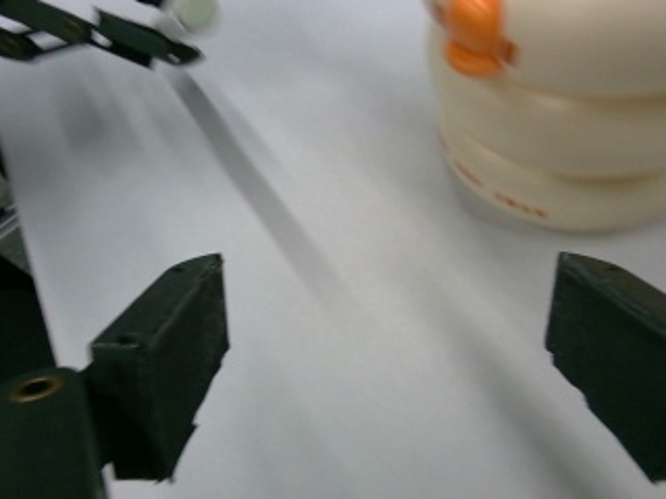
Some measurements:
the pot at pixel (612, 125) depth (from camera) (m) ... 0.11
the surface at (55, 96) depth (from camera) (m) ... 0.30
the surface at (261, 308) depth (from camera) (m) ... 0.19
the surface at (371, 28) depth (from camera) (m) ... 0.24
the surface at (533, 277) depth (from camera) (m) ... 0.16
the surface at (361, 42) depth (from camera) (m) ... 0.24
